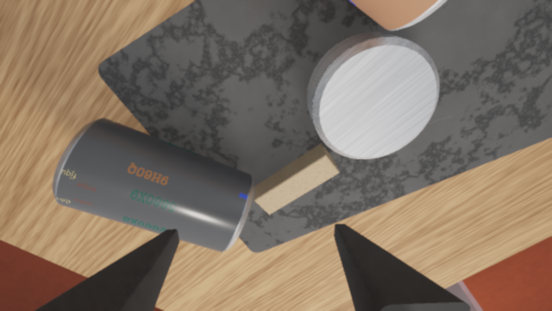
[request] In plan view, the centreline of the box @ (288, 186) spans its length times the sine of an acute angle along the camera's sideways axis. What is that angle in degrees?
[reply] 57
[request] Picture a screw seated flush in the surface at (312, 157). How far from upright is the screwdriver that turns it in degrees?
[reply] 89
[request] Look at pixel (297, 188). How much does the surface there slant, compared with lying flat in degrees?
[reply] 0
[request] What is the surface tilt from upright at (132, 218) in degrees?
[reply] 79
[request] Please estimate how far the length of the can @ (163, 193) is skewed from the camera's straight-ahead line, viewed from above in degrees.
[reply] 59
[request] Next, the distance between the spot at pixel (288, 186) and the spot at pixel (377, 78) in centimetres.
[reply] 10.7
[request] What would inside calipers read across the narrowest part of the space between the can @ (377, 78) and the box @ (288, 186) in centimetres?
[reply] 0.9
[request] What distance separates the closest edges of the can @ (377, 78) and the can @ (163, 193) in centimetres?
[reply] 6.2
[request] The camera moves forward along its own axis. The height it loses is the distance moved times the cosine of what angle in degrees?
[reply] 31
